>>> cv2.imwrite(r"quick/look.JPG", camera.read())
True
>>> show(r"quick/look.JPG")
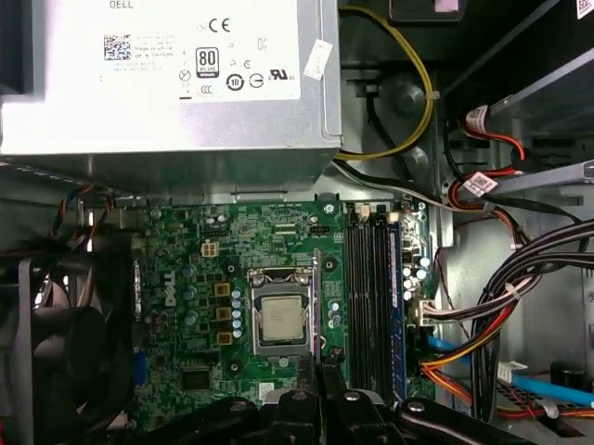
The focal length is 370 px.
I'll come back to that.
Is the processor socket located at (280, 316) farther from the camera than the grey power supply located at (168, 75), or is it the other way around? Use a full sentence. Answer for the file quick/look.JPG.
Of the processor socket located at (280, 316) and the grey power supply located at (168, 75), the one sitting further away is the processor socket.
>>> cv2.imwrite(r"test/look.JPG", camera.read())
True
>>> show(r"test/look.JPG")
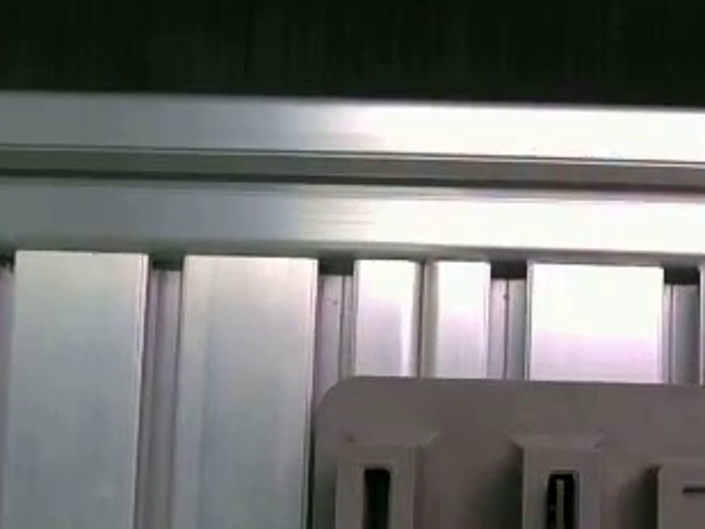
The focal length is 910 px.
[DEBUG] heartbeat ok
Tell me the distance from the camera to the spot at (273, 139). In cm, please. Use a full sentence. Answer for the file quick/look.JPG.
Along the camera's viewing axis, the spot at (273, 139) is 14.2 cm out.
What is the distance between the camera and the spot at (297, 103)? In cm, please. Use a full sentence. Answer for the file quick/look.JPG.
Judging by eye, the spot at (297, 103) is 14.2 cm from the camera.
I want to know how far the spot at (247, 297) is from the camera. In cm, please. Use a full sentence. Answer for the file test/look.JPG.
The spot at (247, 297) has a depth from the camera of 21.0 cm.
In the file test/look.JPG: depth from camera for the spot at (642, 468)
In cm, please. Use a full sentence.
Seen from the camera, the spot at (642, 468) lies at a depth of 18.6 cm.
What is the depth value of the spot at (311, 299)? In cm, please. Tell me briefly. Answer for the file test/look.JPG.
The spot at (311, 299) is at a depth of 20.8 cm.
